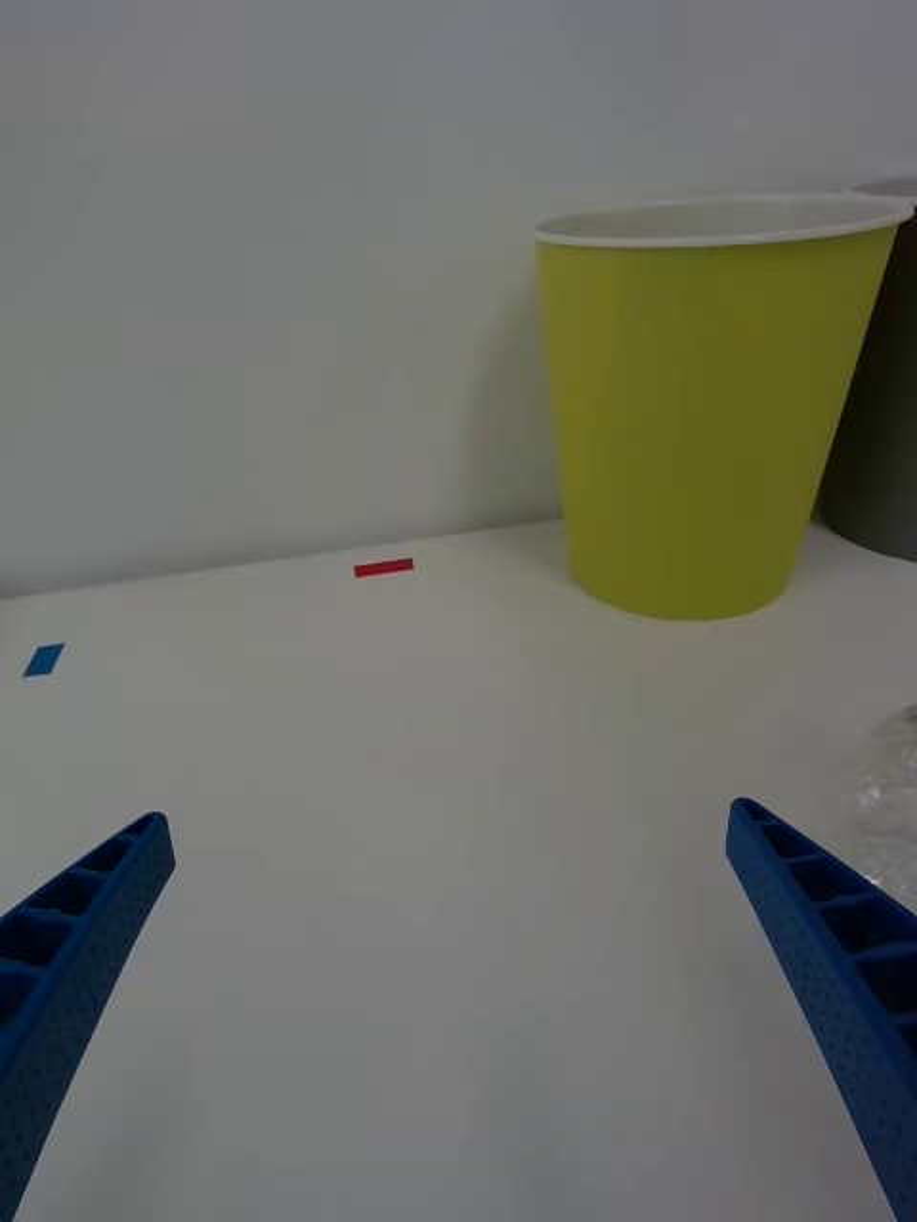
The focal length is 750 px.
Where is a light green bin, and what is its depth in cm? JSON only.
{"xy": [702, 403], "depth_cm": 40.4}
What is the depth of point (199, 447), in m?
0.568
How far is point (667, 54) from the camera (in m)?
0.477
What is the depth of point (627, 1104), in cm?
24.9
